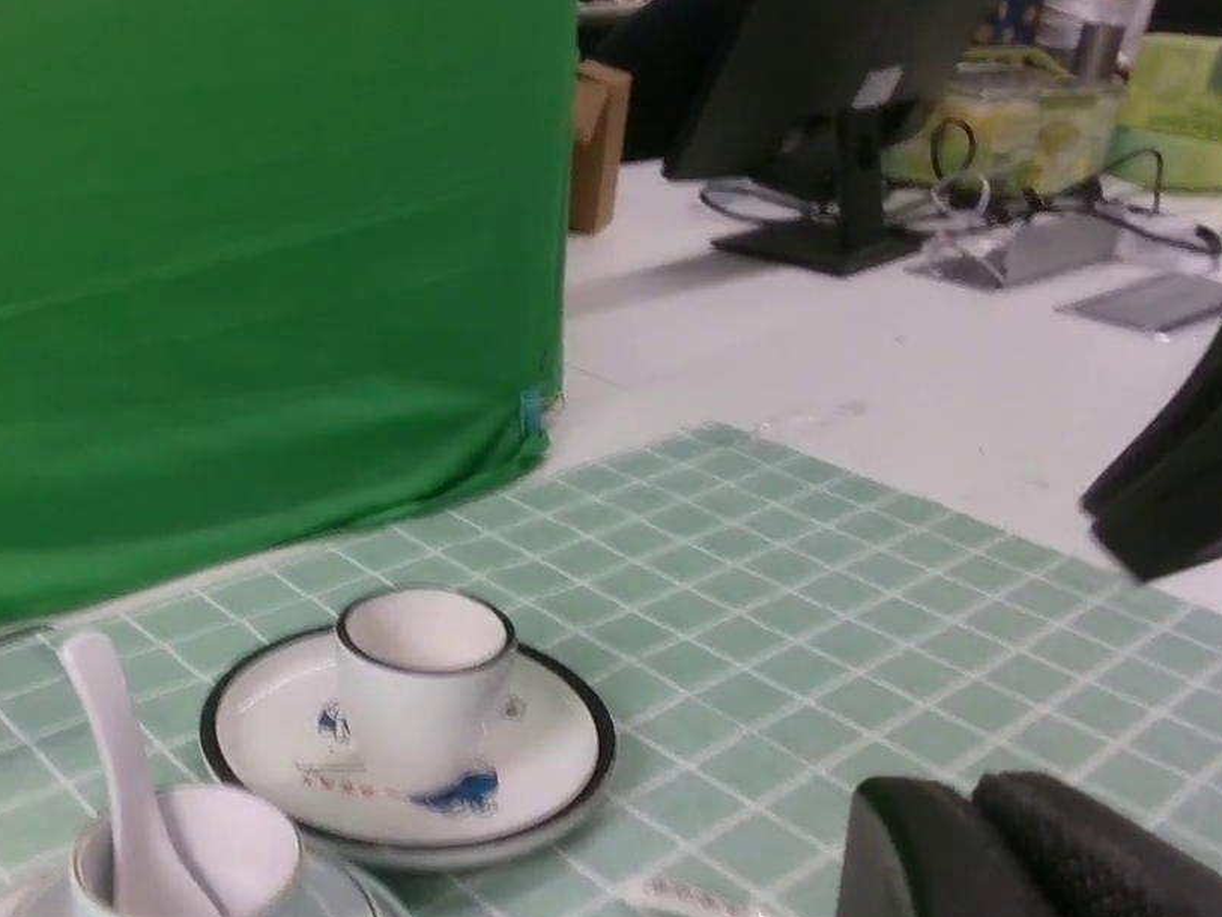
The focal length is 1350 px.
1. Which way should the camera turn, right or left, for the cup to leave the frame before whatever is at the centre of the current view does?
Right
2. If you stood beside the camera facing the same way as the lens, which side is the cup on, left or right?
Left
